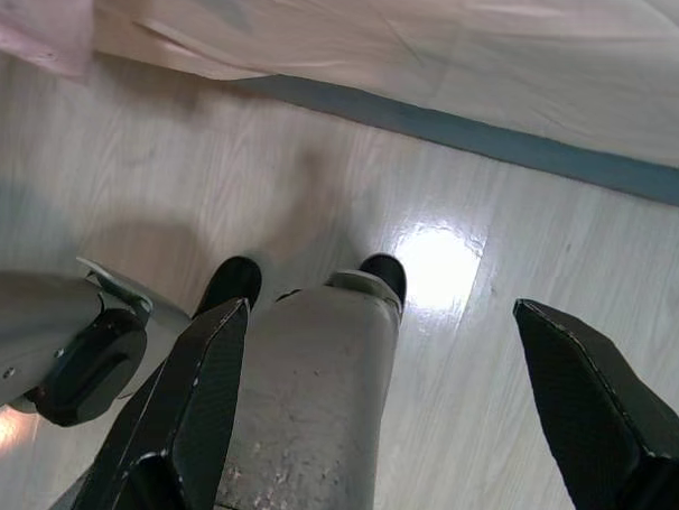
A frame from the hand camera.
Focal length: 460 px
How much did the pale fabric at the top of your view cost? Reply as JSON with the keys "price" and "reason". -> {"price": null, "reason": "The photo can't show what the fabric cost."}
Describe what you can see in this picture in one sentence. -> Looking down between two black gripper fingers, I see scuffed grey robot parts with black tips above a shiny, pale wood-look floor, with light-coloured fabric and a blue-grey strip along the top.
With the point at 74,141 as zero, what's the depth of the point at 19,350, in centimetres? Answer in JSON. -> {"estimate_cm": -38.4}
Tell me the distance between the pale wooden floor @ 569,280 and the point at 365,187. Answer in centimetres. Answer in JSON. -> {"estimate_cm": 29.1}
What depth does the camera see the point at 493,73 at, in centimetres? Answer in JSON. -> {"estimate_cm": 29.8}
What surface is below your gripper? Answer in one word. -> Floor
